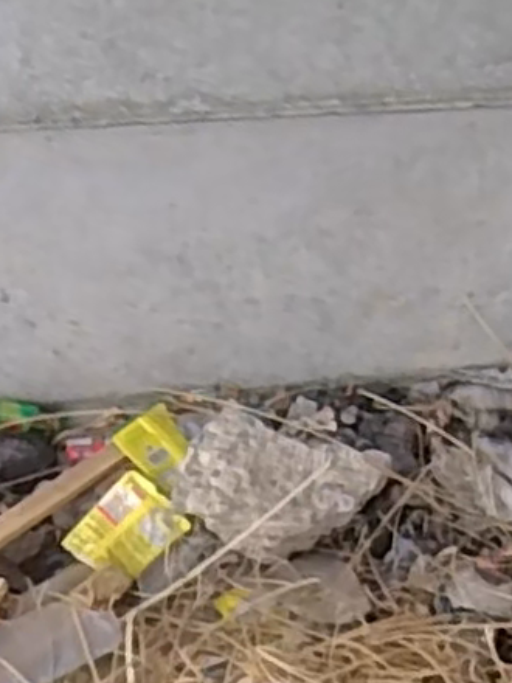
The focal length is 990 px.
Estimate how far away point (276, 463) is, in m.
1.12
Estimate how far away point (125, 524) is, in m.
1.16
